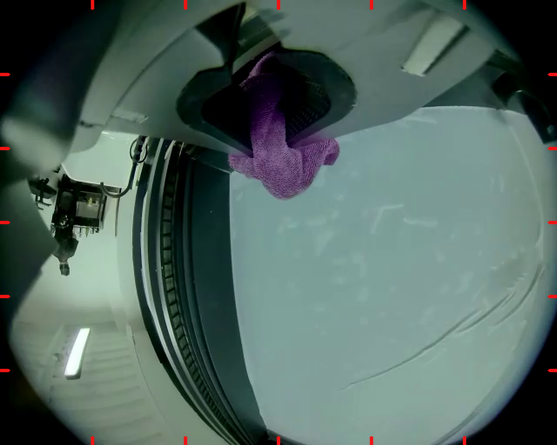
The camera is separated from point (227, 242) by 17.0 centimetres.
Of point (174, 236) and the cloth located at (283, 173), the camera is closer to the cloth located at (283, 173).
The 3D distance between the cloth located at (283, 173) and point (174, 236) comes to 13.0 centimetres.
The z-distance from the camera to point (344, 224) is 10.1 centimetres.
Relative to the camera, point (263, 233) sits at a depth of 14.4 centimetres.
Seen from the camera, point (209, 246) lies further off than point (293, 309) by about 3.8 centimetres.
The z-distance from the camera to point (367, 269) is 8.8 centimetres.
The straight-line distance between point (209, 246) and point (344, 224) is 15.3 centimetres.
